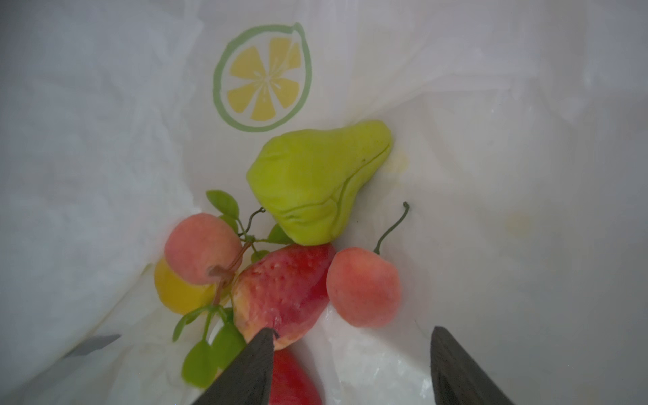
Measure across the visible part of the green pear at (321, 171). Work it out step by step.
True size ≈ 5.2 cm
Edges: (269, 140), (357, 193)
Size in the image = √((357 − 269)² + (193 − 140)²) = 103 px
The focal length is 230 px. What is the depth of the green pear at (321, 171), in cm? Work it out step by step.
Depth = focal length × true size / size in the image = 230 × 5.2 / 103 = 11.6 cm
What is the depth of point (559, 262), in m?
0.101
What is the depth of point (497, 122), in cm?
12.3
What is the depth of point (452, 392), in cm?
7.3
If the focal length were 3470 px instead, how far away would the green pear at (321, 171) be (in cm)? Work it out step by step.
Depth = focal length × true size / size in the image = 3470 × 5.2 / 103 = 175.2 cm
